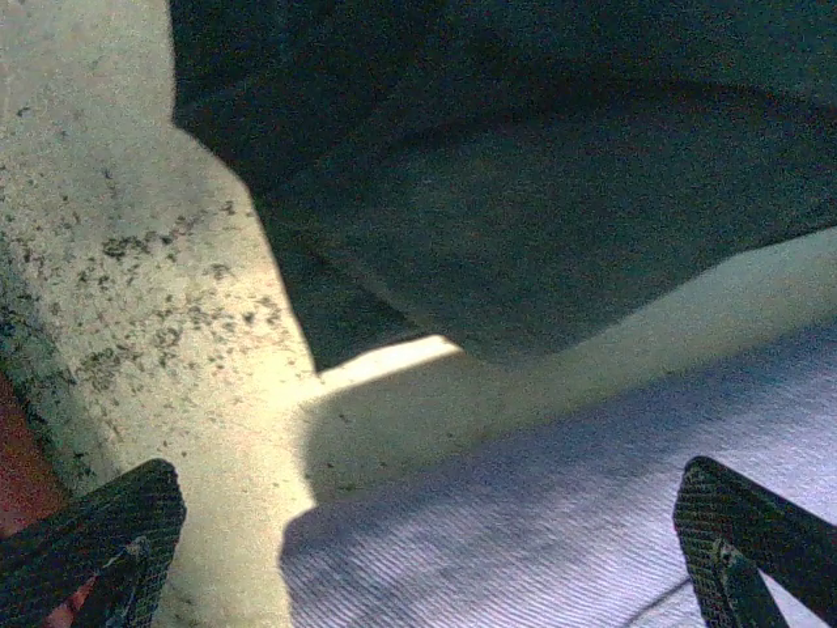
Scanning this image right to left, as in Arabic, would you reach the dark garment seen at (549, 196) after or before the centre?
Before.
Say someone nudges the dark garment seen at (549, 196) straight toward the middle of the picture. Would it slide left or right?
Left.
